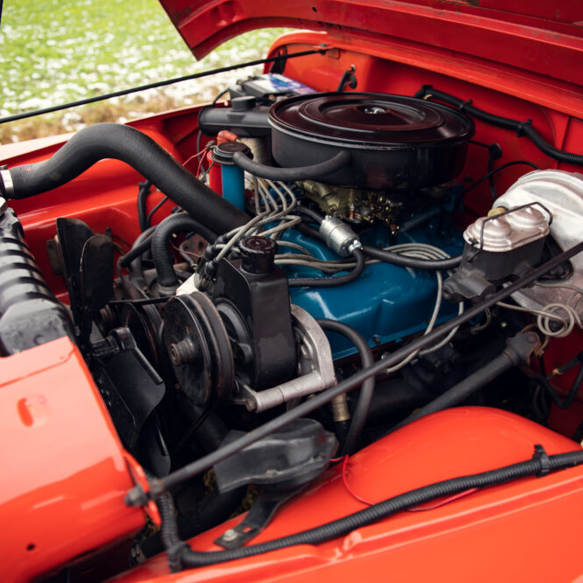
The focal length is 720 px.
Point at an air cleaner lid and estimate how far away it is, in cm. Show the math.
Location: (371, 121)
Edge pixels: (269, 114), (474, 126)
Size in the image = √((474 - 269)² + (126 - 114)²) = 205 px
Physical size ≈ 36.5 cm
Depth = focal length · physical size / size in the image = 720 · 36.5 / 205 = 128.2 cm
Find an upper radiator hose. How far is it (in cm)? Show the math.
Location: (133, 156)
Edge pixels: (3, 172), (248, 218)
Size in the image = √((248 - 3)² + (218 - 172)²) = 249 px
Physical size ≈ 43.3 cm
Depth = focal length · physical size / size in the image = 720 · 43.3 / 249 = 125.2 cm
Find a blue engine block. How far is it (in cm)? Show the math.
Location: (379, 286)
Edge pixels: (306, 310), (461, 251)
Size in the image = √((461 - 306)² + (310 - 251)²) = 166 px
Physical size ≈ 28.5 cm
Depth = focal length · physical size / size in the image = 720 · 28.5 / 166 = 123.6 cm
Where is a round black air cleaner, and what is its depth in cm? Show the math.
Location: (372, 138)
Edge pixels: (273, 128), (465, 149)
Size in the image = √((465 - 273)² + (149 - 128)²) = 193 px
Physical size ≈ 32.3 cm
Depth = focal length · physical size / size in the image = 720 · 32.3 / 193 = 120.5 cm
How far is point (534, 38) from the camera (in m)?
1.270
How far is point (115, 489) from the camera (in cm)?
75.1
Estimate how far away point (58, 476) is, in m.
0.740
